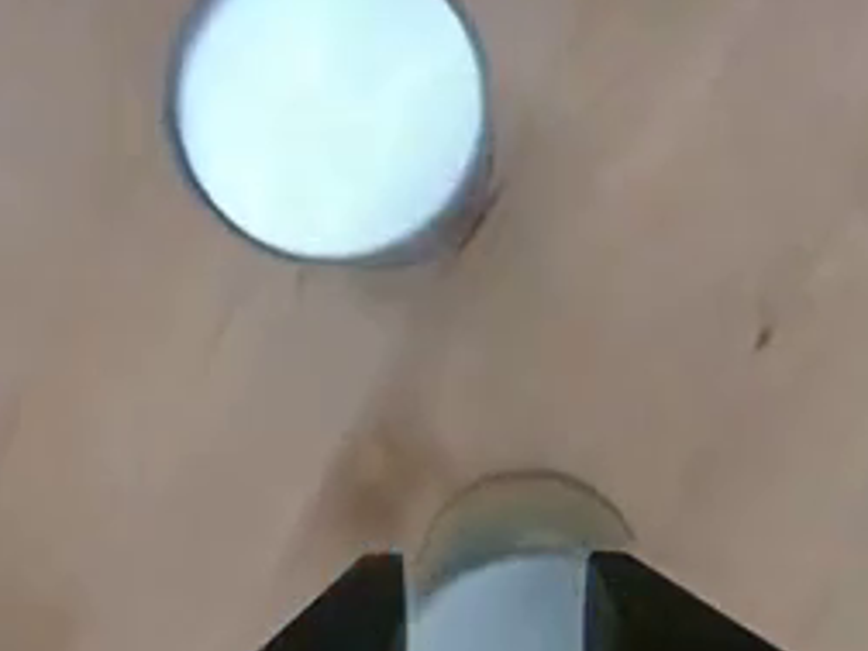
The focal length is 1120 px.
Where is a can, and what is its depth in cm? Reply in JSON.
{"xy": [325, 67], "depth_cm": 22.5}
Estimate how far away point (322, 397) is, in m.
0.334
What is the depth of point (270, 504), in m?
0.339
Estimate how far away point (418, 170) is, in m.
0.227
